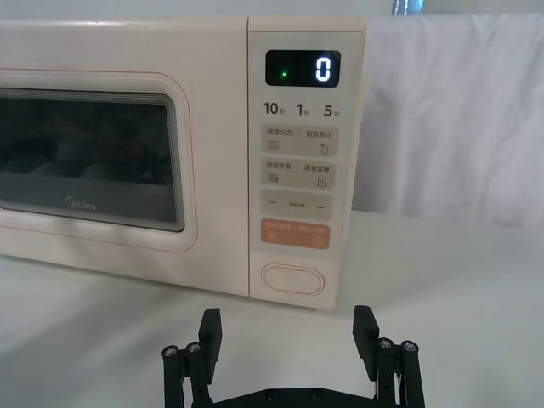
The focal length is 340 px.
What's the depth of the button in this frame in inches? Return JSON.
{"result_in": 11.8}
Sanity check: how long is the button really in inches? Return JSON.
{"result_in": 2.2}
